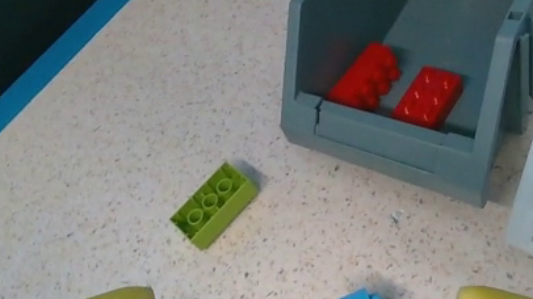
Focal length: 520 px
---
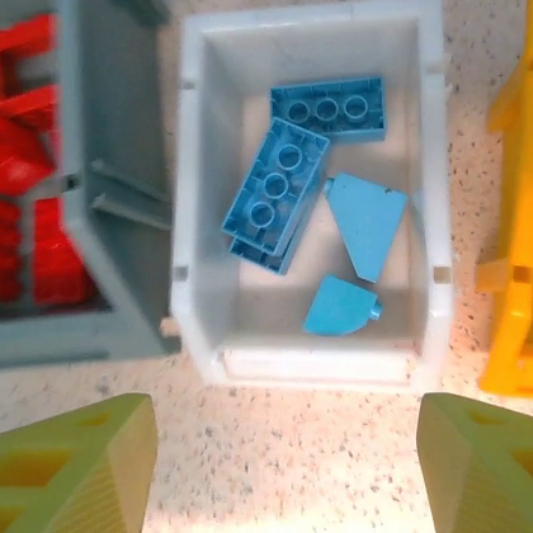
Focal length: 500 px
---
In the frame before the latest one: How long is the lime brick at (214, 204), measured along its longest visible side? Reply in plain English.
2.6 inches end to end.

